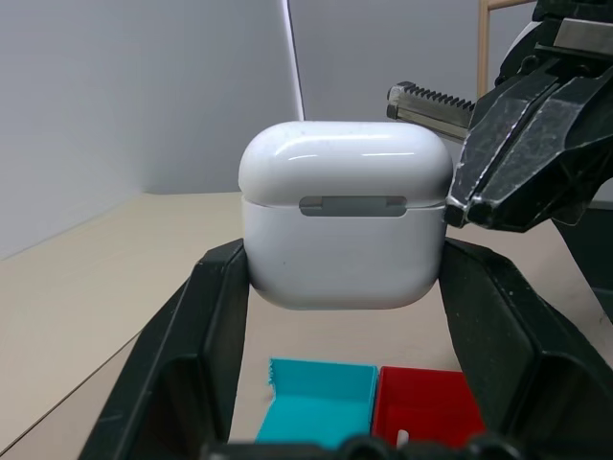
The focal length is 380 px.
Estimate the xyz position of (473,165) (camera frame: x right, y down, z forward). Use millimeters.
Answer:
(32, -13, 73)

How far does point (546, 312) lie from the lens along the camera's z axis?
2.53 inches

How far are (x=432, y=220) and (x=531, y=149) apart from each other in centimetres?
2.4

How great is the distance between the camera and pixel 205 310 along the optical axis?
0.221 feet

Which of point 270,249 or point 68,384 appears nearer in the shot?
point 270,249

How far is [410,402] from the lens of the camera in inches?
9.05

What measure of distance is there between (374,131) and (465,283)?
0.127 ft

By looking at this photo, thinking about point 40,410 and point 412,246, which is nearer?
point 412,246

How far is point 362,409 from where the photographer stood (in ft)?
0.77

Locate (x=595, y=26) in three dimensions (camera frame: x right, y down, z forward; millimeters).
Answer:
(70, -50, 92)

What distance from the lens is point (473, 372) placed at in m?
0.08

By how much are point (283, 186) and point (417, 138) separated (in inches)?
1.17

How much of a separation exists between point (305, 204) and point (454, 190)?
0.03m

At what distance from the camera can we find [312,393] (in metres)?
0.25

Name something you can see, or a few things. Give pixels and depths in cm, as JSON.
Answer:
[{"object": "white case", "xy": [345, 216], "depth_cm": 8.3}]

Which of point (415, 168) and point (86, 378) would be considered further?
point (86, 378)

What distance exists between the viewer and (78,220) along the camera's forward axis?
0.72m

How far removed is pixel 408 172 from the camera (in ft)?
0.26
